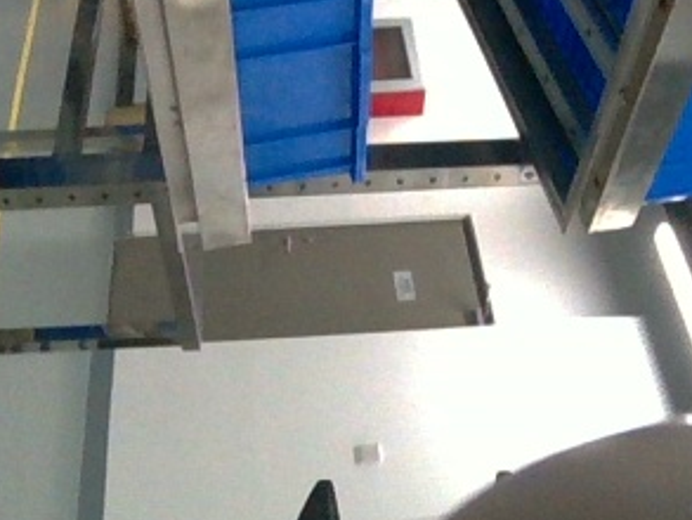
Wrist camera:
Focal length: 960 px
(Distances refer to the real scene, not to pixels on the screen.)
Operator: Between pixel [249, 169] and pixel [272, 178], what's the distance?
Robot: 3cm
Operator: I want to know how far pixel [551, 483] is from the camera.
Robot: 7cm
Operator: Could you estimate how far pixel [636, 117] is from the camera?
Robot: 126cm
Operator: Depth estimate for pixel [641, 176], please.
Robot: 137cm
